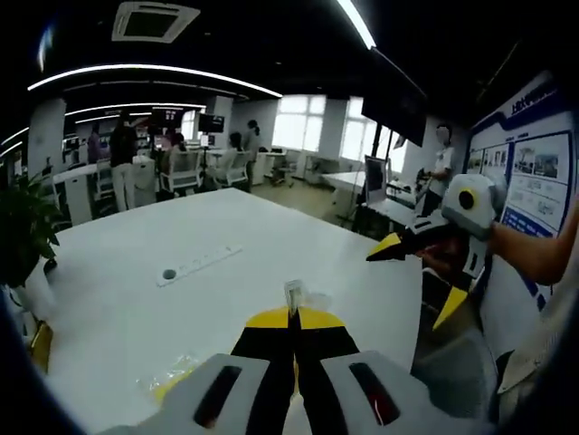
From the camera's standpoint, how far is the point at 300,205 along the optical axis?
355.3 cm

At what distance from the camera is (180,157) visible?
2.248m

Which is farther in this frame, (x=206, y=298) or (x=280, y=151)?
(x=280, y=151)

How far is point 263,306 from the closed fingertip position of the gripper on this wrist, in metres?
0.322

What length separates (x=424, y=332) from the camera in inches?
39.73

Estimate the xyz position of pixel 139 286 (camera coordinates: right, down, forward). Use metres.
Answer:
(-0.391, 0.177, 0.347)

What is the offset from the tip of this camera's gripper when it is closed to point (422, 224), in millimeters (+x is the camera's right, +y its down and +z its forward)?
(174, -41, 86)

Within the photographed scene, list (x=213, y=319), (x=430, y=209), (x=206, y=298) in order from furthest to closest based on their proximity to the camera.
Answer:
(x=430, y=209) > (x=206, y=298) > (x=213, y=319)

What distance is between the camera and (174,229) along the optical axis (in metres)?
0.637

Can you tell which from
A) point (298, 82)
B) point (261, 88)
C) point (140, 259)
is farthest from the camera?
point (261, 88)

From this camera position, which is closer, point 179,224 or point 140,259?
point 140,259

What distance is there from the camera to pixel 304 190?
4.602 meters

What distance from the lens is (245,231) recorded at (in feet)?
2.374

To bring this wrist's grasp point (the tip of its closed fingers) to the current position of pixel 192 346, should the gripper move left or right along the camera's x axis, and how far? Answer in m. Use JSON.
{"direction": "left", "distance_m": 0.187}

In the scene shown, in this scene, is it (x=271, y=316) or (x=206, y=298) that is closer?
(x=271, y=316)

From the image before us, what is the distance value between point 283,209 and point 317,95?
5.152 m

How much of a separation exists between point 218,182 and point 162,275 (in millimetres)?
2815

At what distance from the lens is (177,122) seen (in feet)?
8.581

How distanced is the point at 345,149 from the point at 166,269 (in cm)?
506.3

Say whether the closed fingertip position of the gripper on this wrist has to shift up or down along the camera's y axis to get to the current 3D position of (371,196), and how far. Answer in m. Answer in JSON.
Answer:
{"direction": "up", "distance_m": 0.159}

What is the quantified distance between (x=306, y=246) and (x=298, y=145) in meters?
5.196

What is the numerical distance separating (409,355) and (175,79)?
238.41 inches

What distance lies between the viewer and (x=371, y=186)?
915 millimetres

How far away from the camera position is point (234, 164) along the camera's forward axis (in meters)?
3.017

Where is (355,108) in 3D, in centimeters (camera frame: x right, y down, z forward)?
(167.9, -290.1, 431.4)

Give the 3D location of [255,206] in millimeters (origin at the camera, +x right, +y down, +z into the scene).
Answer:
(-196, -58, 990)

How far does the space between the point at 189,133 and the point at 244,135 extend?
3466 mm
